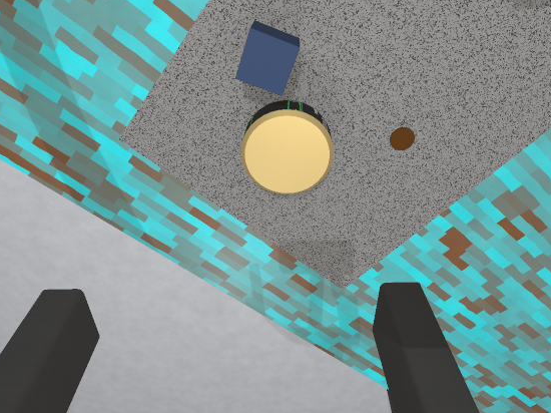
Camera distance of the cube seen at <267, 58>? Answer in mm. 309 mm
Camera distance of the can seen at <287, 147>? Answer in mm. 355 mm
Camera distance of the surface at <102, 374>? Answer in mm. 2021 mm
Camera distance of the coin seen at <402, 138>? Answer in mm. 381 mm
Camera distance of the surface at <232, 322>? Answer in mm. 1779 mm
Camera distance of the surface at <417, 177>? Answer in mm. 405 mm
